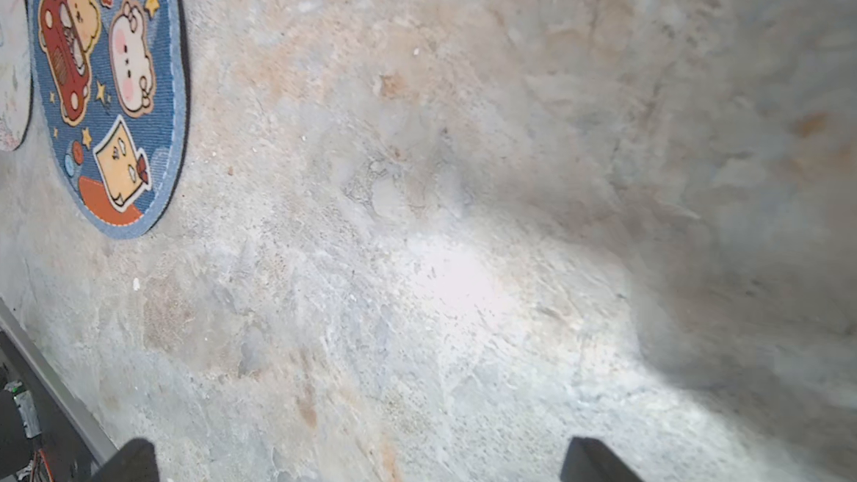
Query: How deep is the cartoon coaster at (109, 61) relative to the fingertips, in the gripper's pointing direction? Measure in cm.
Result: 19.4cm or so.
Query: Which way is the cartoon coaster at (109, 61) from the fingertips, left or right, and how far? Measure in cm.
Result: About 13.7cm to the left, I think.
